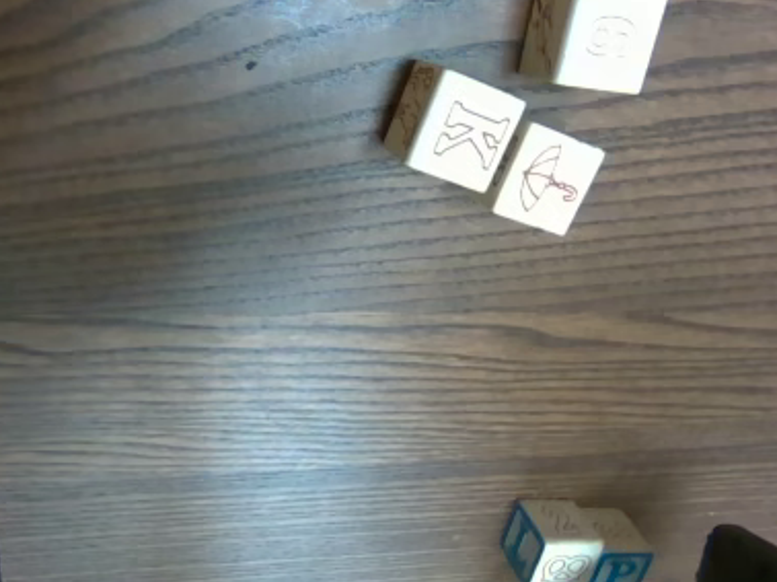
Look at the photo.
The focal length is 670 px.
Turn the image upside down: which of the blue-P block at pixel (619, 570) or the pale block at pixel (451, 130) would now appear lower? The pale block
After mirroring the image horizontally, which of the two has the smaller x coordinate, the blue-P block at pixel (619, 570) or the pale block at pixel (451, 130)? The blue-P block
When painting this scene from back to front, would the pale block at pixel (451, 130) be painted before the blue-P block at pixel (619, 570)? No
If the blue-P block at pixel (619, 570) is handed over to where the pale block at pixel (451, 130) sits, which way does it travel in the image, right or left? Left
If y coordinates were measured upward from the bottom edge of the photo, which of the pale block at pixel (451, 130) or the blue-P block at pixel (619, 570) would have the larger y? The pale block
